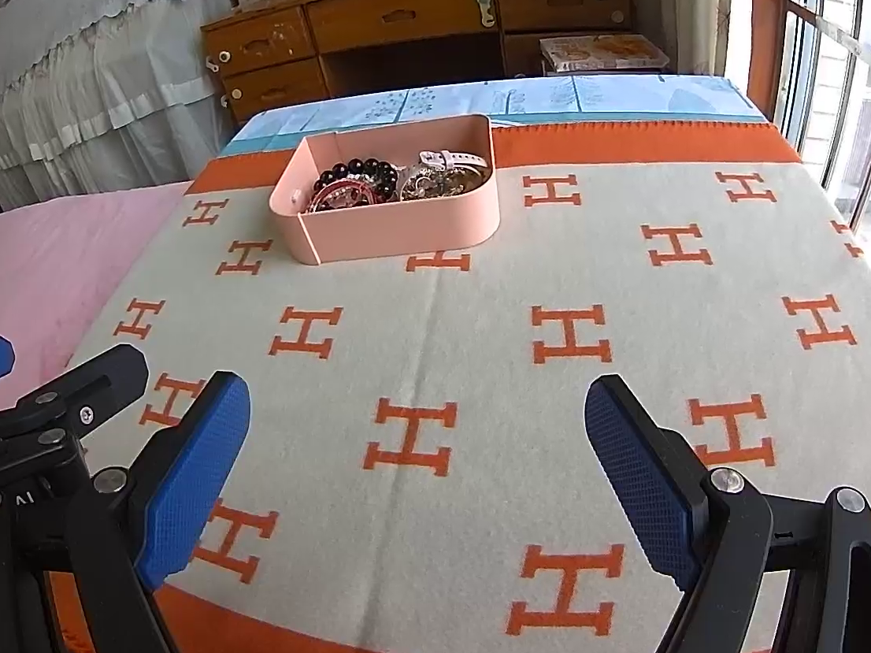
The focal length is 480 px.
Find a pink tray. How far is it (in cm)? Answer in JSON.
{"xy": [433, 224], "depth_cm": 34.2}
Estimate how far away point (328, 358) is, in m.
0.302
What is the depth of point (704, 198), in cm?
34.2
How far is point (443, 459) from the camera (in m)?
0.236
